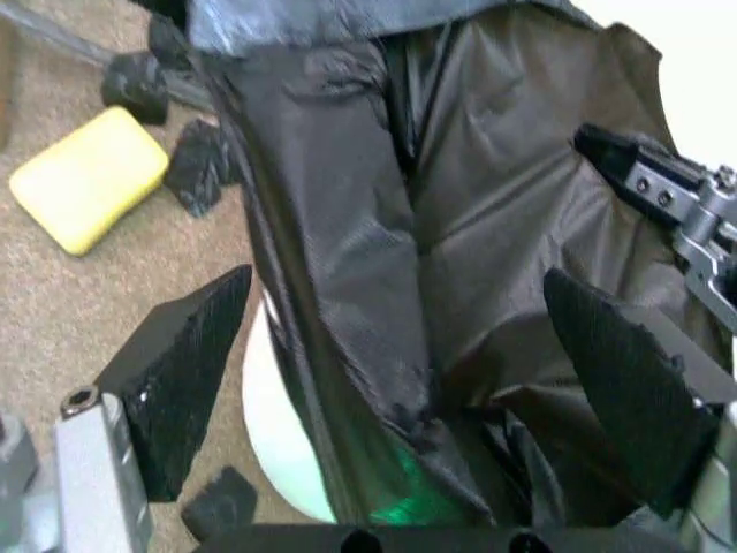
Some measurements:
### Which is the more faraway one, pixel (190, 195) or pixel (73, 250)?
That's pixel (190, 195).

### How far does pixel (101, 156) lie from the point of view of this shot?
Depth: 35.2 centimetres.

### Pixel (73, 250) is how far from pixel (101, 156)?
Around 7.2 centimetres, point to point.

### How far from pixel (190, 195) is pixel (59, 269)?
It's about 12.7 centimetres.

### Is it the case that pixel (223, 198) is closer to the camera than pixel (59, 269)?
No

